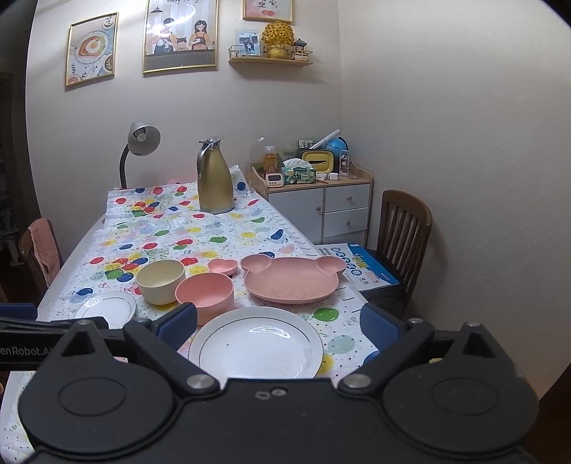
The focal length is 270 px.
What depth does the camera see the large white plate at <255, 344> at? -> 41.0 cm.
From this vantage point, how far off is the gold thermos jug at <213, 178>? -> 92.9 cm.
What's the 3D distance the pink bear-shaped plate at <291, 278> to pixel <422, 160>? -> 83.4 cm.
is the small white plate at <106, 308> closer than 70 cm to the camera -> Yes.
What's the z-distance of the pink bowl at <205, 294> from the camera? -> 51.4 cm.
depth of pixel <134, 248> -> 73.2 cm.
